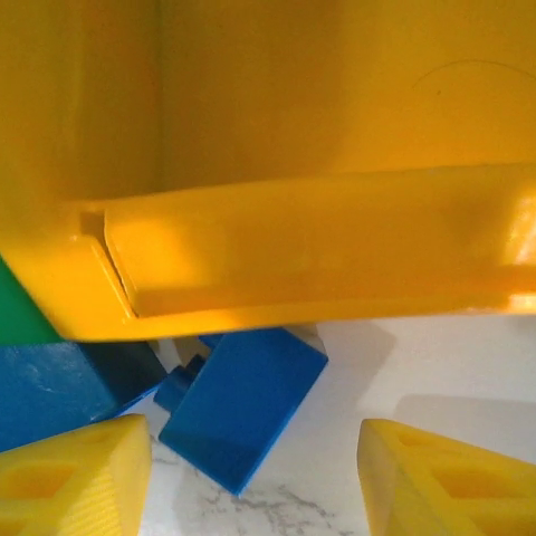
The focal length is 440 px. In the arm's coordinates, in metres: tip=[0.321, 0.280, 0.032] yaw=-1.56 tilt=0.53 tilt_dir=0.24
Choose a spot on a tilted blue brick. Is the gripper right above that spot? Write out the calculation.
Tilted blue brick: pixel (241, 408)
Spot straight below the gripper: (255, 441)
Gap right in the picture: about -0.001 m
Gap up in the picture: about 0.010 m
Picture right, in the arm's axes = (cos(yaw), sin(yaw)) = (cos(-1.56), sin(-1.56)) = (0.011, -1.000)
Picture up, in the arm's axes = (-sin(yaw), cos(yaw)) = (1.000, 0.011)
Move = gap right * picture right + gap up * picture up = -0.001 * (0.011, -1.000) + 0.010 * (1.000, 0.011) = (0.010, 0.001) m
Goal = tip + move = (0.321, 0.280) + (0.010, 0.001) = (0.331, 0.281) m
Distance to move = sqrt(0.010^2 + 0.001^2) = 0.010 m
Lined up (within 0.02 m)? 0.010 < 0.02, so yes
